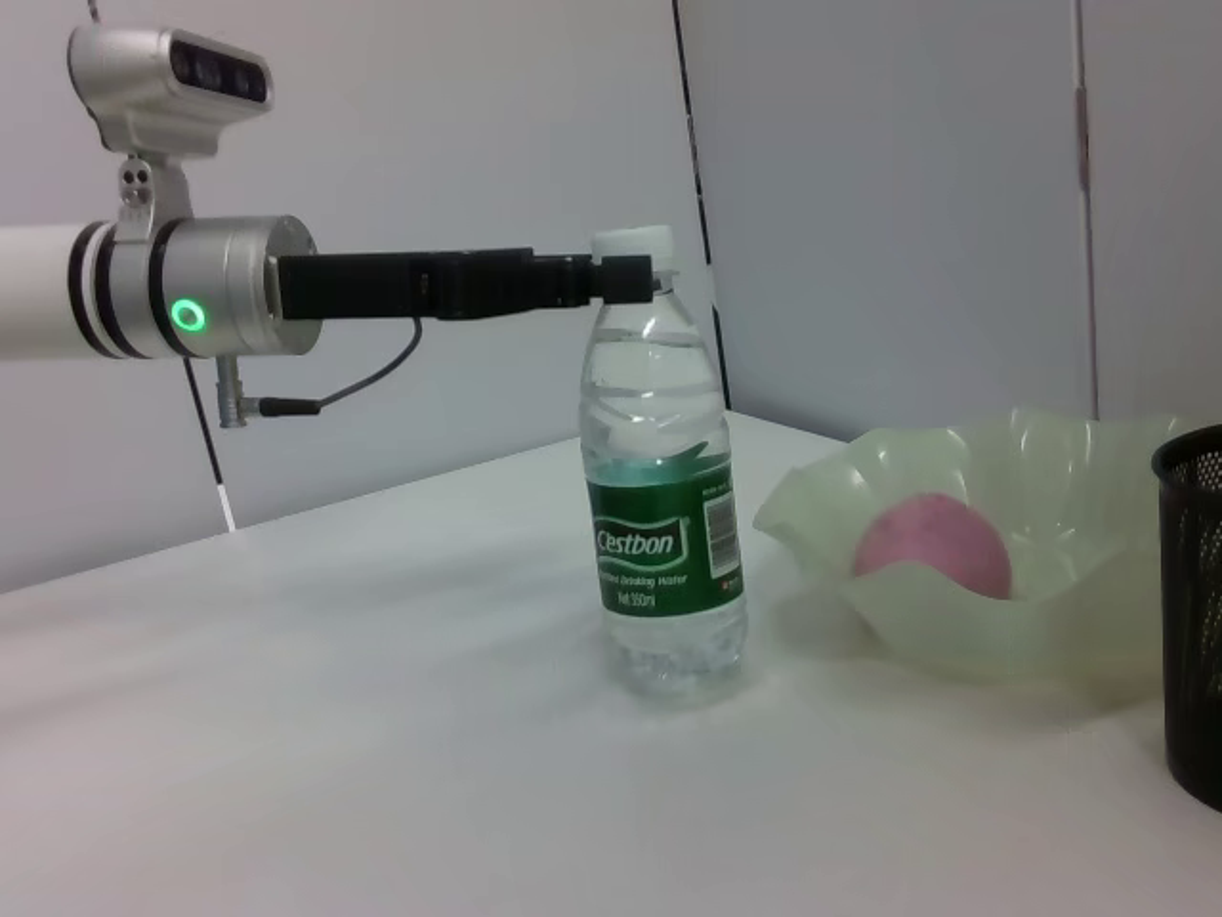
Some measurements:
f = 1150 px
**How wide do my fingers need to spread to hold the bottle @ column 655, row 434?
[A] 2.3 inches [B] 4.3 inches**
A

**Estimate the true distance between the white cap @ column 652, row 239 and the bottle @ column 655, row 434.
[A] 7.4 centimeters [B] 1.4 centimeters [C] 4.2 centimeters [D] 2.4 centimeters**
A

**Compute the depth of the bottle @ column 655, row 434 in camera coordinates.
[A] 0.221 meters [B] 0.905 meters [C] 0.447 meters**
C

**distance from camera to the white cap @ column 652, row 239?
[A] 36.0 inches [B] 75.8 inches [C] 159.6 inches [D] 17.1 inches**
D

